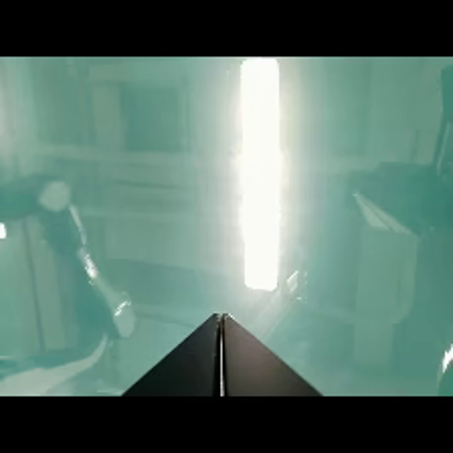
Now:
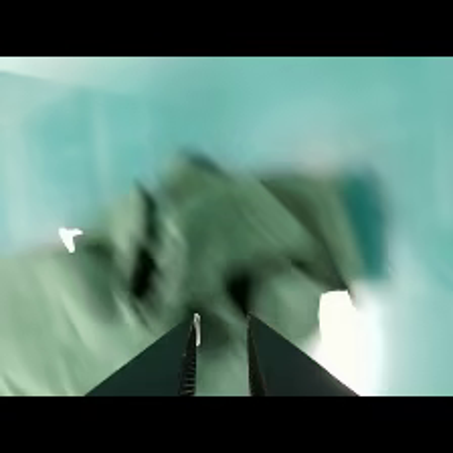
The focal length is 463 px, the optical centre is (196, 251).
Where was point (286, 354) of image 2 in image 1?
on the gripper
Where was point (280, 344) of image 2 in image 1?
on the gripper
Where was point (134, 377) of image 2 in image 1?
on the gripper
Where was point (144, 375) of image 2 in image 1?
on the gripper
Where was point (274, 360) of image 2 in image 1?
on the gripper
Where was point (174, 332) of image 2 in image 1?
on the gripper
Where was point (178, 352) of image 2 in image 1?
on the gripper
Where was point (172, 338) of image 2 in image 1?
on the gripper
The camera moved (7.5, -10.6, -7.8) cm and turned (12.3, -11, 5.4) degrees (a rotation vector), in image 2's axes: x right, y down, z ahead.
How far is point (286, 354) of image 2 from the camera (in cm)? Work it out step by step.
In image 1: it moves with the camera, so can't triangulate
Depth by eye: about 12.9 cm
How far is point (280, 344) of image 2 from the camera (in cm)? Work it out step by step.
In image 1: it moves with the camera, so can't triangulate
Depth by eye: about 13.7 cm
